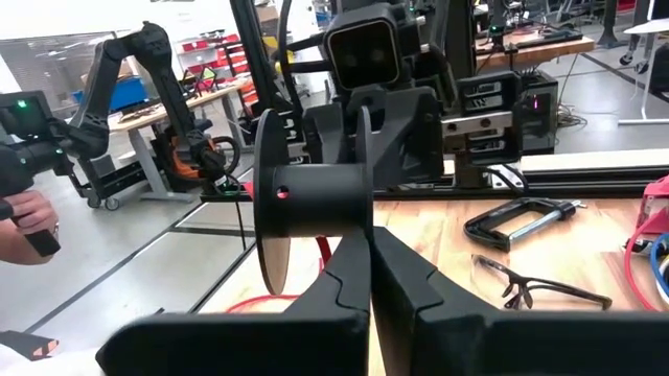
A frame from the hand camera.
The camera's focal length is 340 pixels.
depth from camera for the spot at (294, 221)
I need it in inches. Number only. 4.7
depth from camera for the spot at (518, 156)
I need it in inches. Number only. 9.0
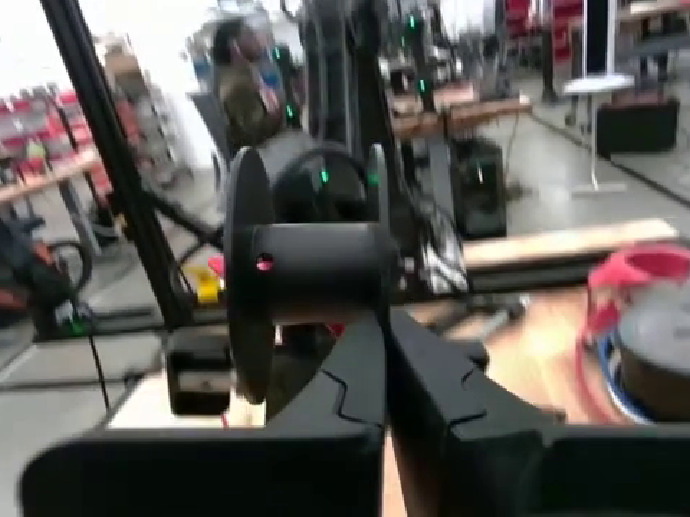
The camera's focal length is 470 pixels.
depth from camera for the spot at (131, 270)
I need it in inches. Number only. 131.5
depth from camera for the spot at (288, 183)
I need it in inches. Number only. 11.1
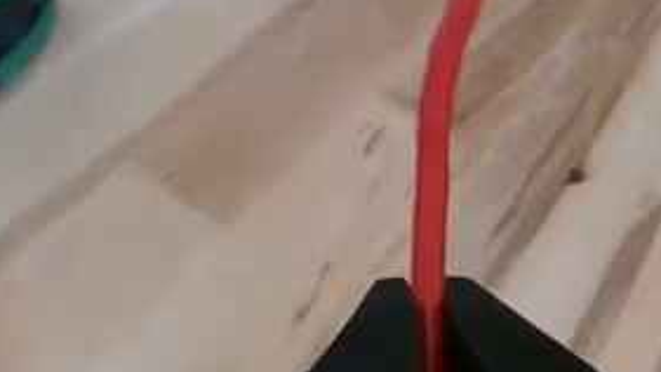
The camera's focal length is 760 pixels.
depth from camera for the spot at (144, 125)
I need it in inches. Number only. 10.4
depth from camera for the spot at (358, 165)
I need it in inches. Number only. 10.4
